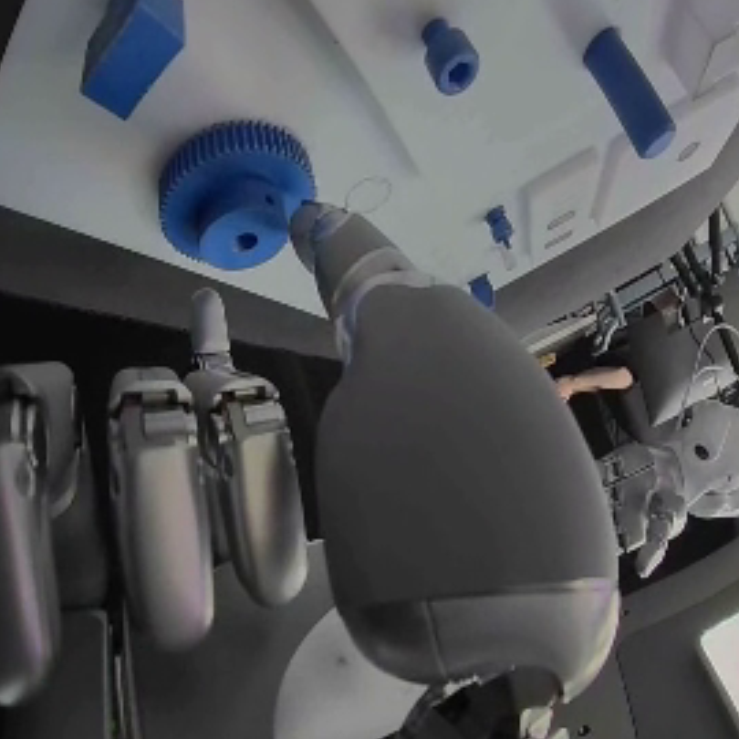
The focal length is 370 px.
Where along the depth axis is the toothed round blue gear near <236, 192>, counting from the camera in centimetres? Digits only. 10.9
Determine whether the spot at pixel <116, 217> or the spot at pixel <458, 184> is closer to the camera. spot at pixel <116, 217>
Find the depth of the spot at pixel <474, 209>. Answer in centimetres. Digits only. 20.8
